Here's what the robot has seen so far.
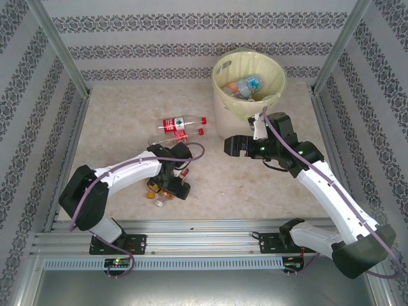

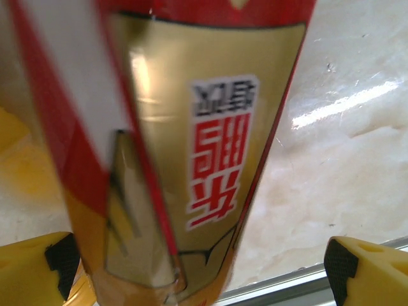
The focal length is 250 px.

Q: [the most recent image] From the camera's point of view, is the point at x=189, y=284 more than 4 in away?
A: No
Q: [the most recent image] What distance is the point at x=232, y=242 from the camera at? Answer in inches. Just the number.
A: 3.1
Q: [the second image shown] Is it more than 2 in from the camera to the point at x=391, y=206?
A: Yes
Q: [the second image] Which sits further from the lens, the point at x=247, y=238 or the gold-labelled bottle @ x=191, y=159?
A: point at x=247, y=238
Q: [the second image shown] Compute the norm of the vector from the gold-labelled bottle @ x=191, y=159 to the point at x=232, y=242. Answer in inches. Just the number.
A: 1.5
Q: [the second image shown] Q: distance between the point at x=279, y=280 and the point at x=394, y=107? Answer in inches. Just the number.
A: 5.0
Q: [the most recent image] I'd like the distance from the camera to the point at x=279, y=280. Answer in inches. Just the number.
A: 6.8
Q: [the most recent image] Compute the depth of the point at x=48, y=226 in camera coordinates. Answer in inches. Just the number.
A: 5.9
